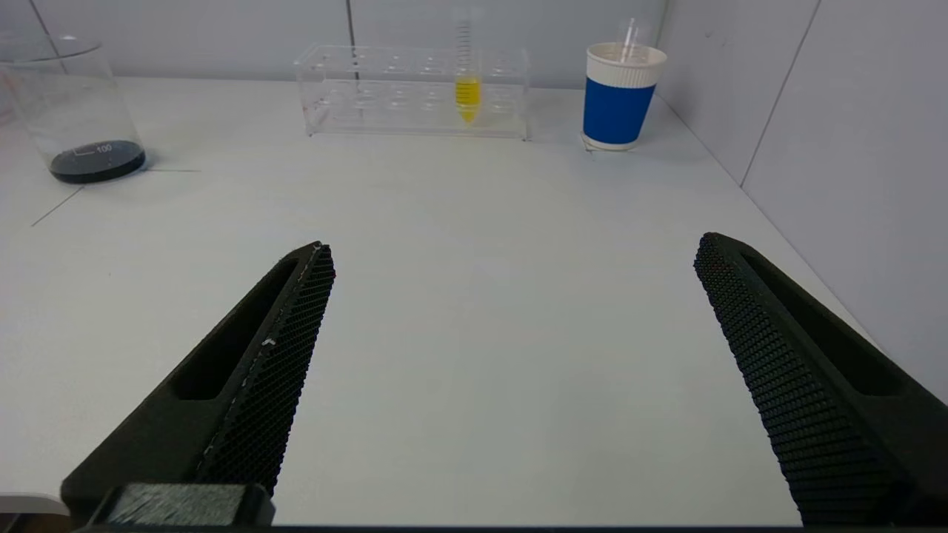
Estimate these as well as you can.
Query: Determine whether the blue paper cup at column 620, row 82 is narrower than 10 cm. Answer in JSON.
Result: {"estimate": true}
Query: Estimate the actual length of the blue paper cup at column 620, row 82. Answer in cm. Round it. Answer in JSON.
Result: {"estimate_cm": 9}
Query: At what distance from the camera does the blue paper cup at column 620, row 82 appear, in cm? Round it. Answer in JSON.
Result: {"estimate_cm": 45}
